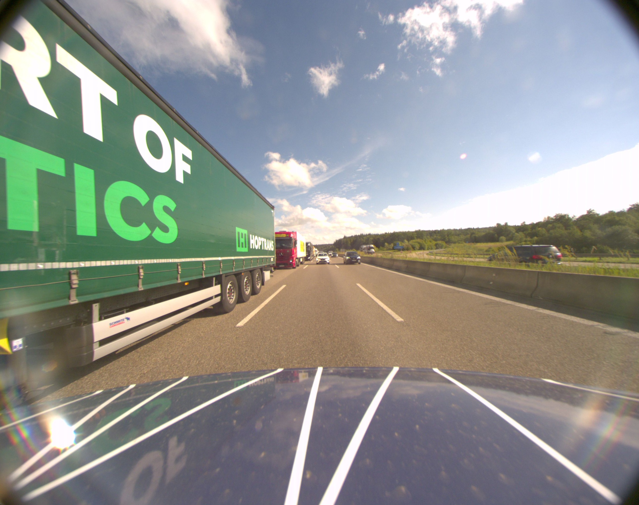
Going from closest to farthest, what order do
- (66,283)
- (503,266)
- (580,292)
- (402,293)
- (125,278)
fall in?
(66,283) < (125,278) < (580,292) < (402,293) < (503,266)

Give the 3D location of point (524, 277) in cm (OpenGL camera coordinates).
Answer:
(672, -73, -739)

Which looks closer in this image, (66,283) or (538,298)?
(66,283)

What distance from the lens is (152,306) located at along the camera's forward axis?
12.9 feet

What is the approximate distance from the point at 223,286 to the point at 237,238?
1.47m

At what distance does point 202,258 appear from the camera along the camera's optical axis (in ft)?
14.6

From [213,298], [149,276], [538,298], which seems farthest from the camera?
[538,298]

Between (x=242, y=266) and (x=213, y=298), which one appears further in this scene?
(x=242, y=266)

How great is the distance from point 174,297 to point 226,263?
5.01ft

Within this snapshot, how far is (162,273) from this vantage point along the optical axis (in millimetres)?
3396

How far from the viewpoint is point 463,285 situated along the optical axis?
33.6 feet

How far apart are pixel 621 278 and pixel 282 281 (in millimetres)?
12492

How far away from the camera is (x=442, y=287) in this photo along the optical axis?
9875 millimetres

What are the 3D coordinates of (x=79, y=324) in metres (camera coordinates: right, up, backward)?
(-2.91, -0.84, -2.71)

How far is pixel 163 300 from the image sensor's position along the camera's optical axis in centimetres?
419

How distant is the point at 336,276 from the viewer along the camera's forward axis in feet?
50.0

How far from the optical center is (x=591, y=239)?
7987 centimetres

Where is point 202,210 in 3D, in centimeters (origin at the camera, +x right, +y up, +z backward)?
(-238, 88, -450)

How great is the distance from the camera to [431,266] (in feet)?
44.8

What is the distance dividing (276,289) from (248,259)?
11.9ft

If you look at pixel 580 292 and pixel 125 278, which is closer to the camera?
pixel 125 278

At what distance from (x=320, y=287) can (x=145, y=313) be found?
308 inches

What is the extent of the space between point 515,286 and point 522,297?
581mm
